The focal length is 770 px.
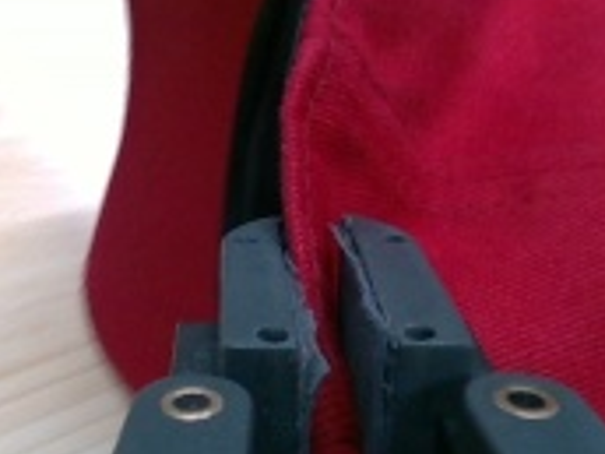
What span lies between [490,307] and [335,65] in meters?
0.043

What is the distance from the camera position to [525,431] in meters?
0.068

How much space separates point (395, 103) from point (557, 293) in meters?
0.041

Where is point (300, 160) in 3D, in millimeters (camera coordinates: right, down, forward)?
(-1, -9, 109)

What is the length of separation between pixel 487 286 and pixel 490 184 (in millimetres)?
25

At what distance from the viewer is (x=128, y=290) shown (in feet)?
0.820

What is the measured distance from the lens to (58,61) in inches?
15.79

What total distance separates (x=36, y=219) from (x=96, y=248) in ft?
0.208

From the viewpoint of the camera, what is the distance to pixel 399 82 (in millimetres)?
132

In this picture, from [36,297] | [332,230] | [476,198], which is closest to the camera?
[332,230]

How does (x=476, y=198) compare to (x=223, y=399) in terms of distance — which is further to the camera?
(x=476, y=198)

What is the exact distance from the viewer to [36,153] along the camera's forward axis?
34.6cm

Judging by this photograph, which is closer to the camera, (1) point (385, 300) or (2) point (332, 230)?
(1) point (385, 300)

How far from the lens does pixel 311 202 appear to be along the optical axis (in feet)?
0.363

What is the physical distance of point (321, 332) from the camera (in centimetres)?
9.6

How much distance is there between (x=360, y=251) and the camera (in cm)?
9.7

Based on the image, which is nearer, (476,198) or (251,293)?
(251,293)

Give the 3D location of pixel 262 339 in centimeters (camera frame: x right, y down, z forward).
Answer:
(-0.4, 1.2, 8.0)

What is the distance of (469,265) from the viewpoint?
11.6 centimetres

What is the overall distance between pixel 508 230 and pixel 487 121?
29 mm

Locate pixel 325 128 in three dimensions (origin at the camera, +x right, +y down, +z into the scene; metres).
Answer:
(0.003, -0.015, 0.118)

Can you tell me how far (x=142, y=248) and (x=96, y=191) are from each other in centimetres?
11.0

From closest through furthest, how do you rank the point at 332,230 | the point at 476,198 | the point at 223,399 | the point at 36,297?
the point at 223,399 → the point at 332,230 → the point at 476,198 → the point at 36,297
